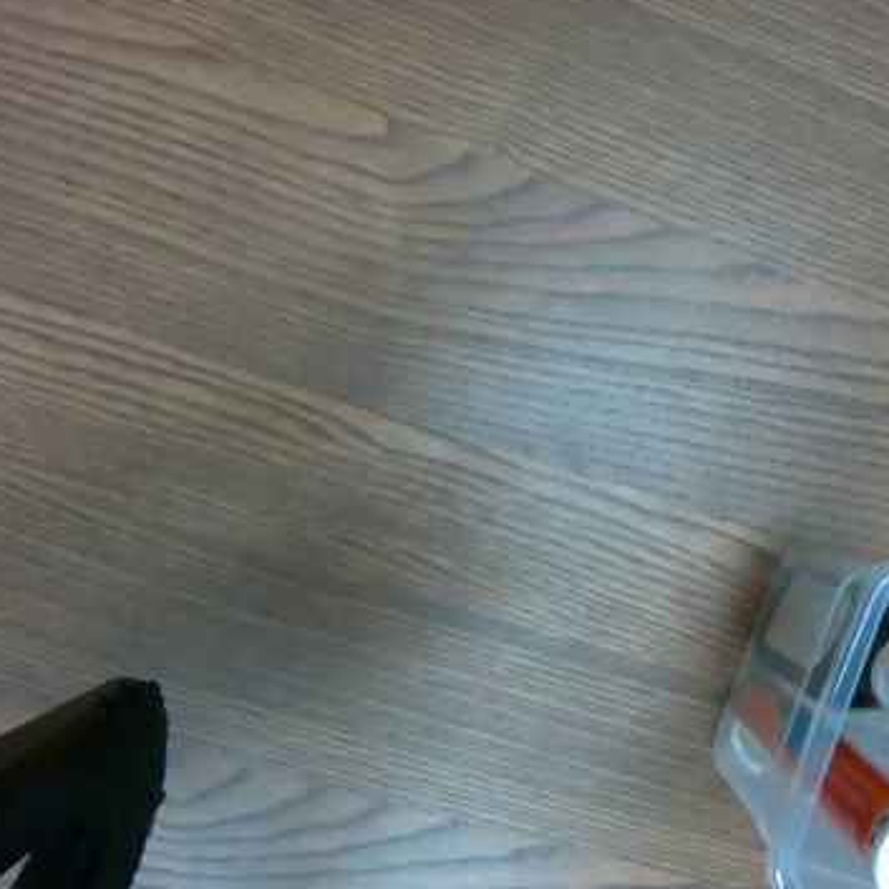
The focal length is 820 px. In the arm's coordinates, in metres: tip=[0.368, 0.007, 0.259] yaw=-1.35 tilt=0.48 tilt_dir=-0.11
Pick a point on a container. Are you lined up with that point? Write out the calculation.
Container: at (809, 678)
Going straight down, the gripper lands at: (446, 510)
Gap right in the image ≈ 0.139 m
Gap up in the image ≈ -0.061 m
Image right, in the arm's axes = (cos(yaw), sin(yaw)) = (cos(-1.35), sin(-1.35)) = (0.219, -0.976)
Image up, in the arm's axes = (-sin(yaw), cos(yaw)) = (0.976, 0.219)
Move = gap right · image right + gap up · image up = 0.139 · (0.219, -0.976) + (-0.061) · (0.976, 0.219) = (-0.029, -0.149) m
New position = tip + move = (0.368, 0.007) + (-0.029, -0.149) = (0.339, -0.142) m
Distance to move = √((-0.029)² + (-0.149)²) = 0.152 m
Lined up (within 0.02 m)? 0.152 ≥ 0.02, so no
